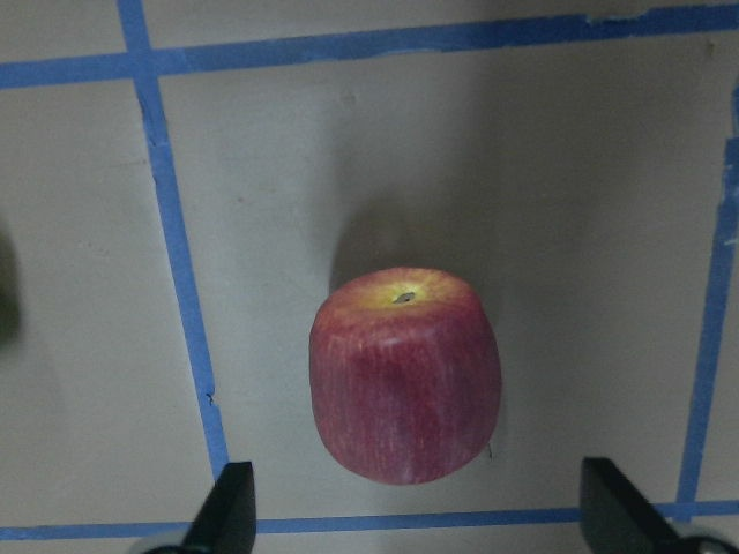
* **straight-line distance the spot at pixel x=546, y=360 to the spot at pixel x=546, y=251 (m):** 0.055
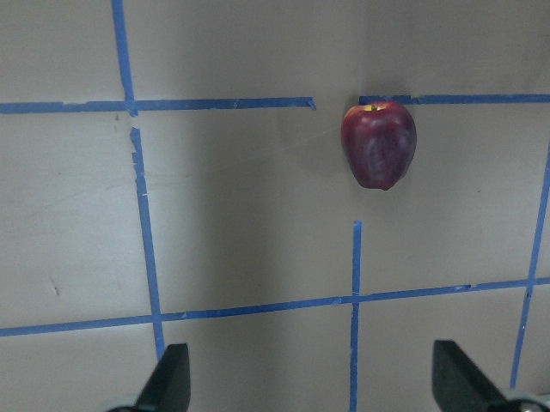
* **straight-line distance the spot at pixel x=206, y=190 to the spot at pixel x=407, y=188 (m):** 0.232
